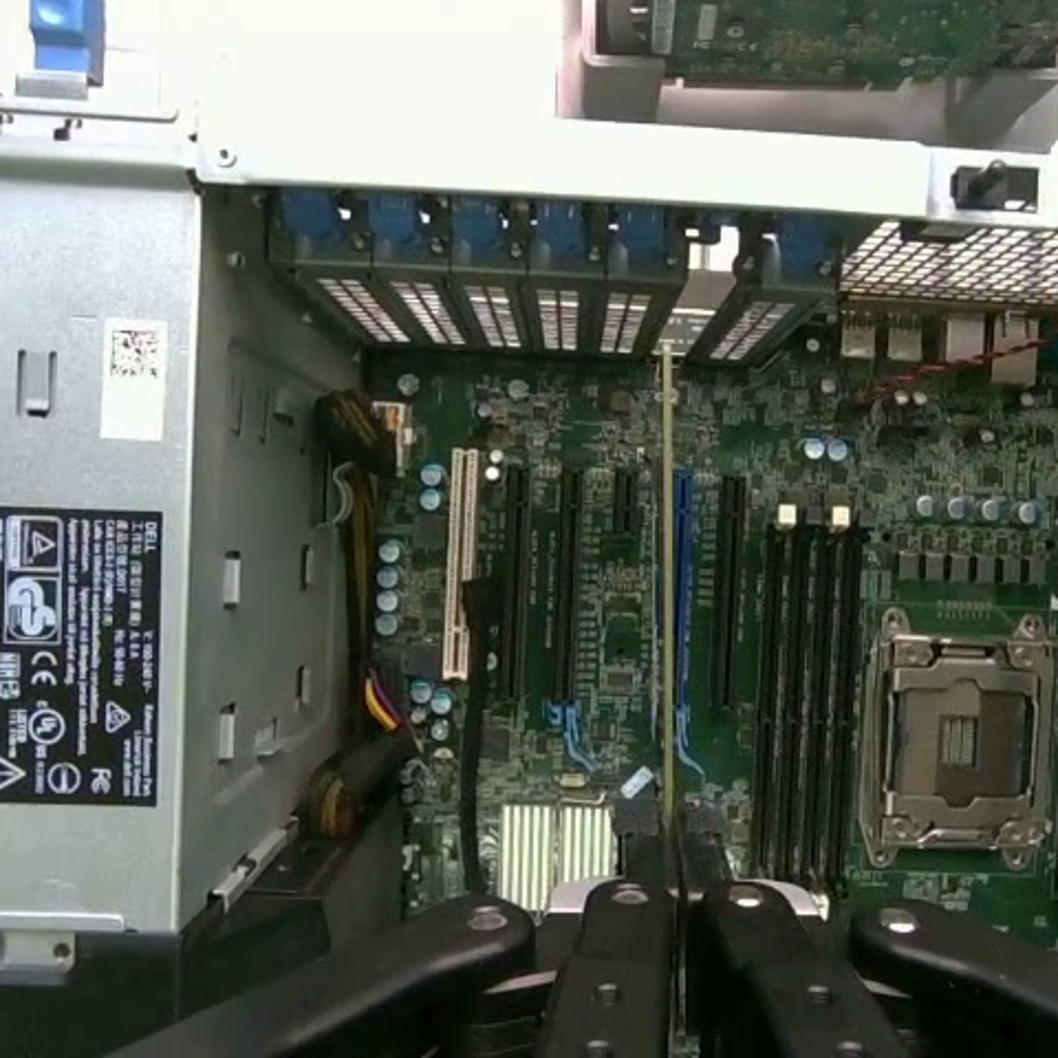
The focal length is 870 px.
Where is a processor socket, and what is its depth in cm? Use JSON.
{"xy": [955, 739], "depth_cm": 34.3}
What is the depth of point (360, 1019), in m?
0.079
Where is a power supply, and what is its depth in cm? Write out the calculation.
Location: (42, 660)
Opposite edges: (132, 164), (132, 957)
Apparent size = 957 − 164 = 793 px
Actual size ≈ 17.2 cm
Depth = focal length × actual size ÷ apparent size = 870 × 17.2 ÷ 793 = 18.9 cm
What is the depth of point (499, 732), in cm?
33.8
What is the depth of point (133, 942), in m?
0.188
